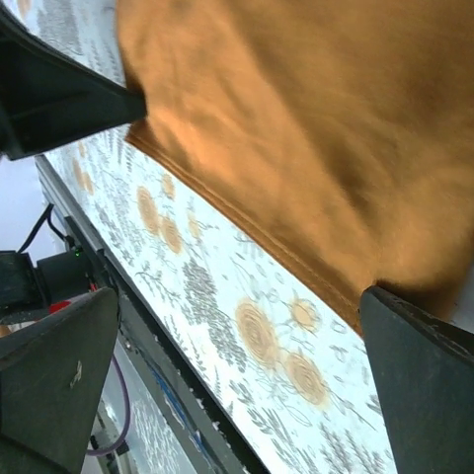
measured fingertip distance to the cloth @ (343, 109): 7cm
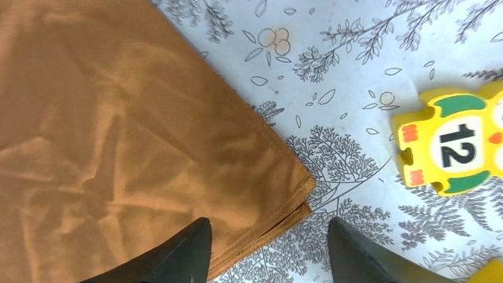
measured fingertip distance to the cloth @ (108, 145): 13cm
